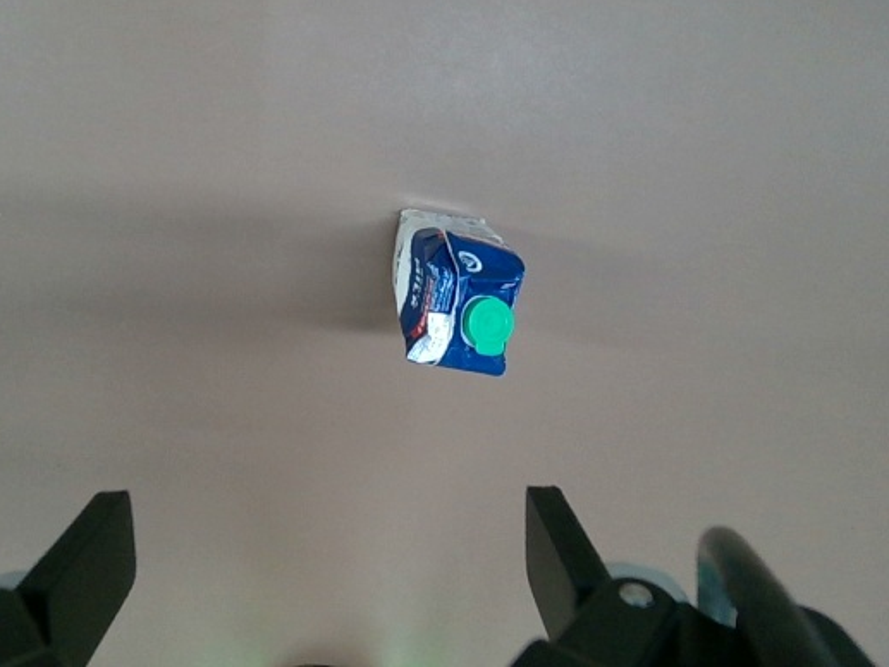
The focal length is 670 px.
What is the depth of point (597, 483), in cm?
64.8
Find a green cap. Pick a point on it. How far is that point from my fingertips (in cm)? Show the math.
Where the fingertips would meet: pixel (330, 499), depth ≈ 16.4 cm
Green cap: pixel (485, 318), depth ≈ 41.2 cm
Forward = object depth - fingertip depth = 41.2 - 16.4 = 24.8 cm
Right of the fingertips ≈ 8.0 cm
Down from the fingertips ≈ -2.2 cm
Straight-line distance = √(forward² + right² + down²) = √(24.8² + 8.0² + (-2.2)²) = 26.2 cm
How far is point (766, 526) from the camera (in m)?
0.66
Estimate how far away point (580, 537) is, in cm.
12.2
